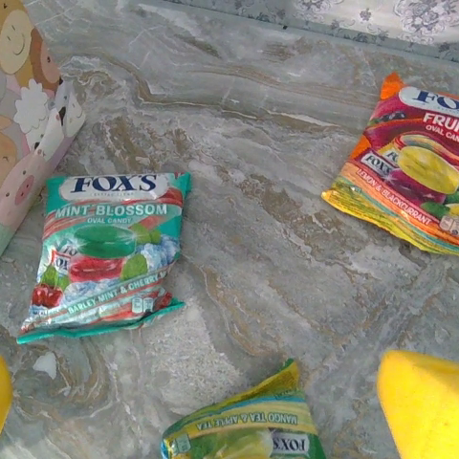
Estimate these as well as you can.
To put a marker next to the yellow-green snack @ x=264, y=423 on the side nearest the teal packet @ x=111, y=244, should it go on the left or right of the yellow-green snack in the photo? Left.
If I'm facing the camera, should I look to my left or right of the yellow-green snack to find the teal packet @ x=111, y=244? Right.
